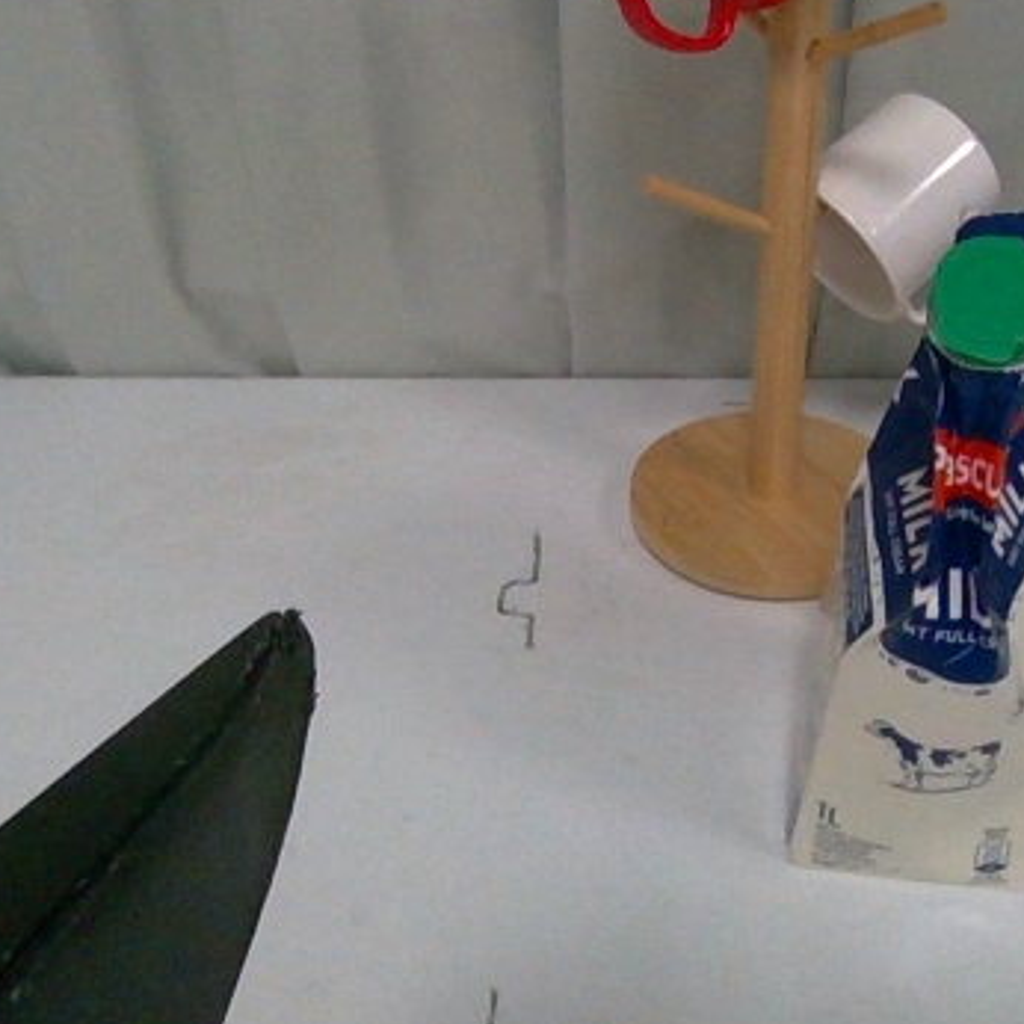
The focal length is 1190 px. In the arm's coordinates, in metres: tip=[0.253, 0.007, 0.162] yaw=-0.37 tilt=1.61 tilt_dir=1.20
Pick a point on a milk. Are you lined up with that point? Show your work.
Milk: pixel (945, 551)
Going straight down, the gripper lands: below the picture
Offset right in the picture ≈ 0.064 m
Offset up in the picture ≈ 0.161 m
Picture right, in the arm's axes = (cos(yaw), sin(yaw)) = (cos(-0.37), sin(-0.37)) = (0.932, -0.362)
Picture up, in the arm's axes = (-sin(yaw), cos(yaw)) = (0.362, 0.932)
Move = offset right × picture right + offset up × picture up = 0.064 × (0.932, -0.362) + 0.161 × (0.362, 0.932) = (0.118, 0.127) m
New position = tip + move = (0.253, 0.007) + (0.118, 0.127) = (0.371, 0.134) m
Length of the move = √(0.118² + 0.127²) = 0.173 m
Lined up (within 0.02 m)? 0.173 ≥ 0.02, so no
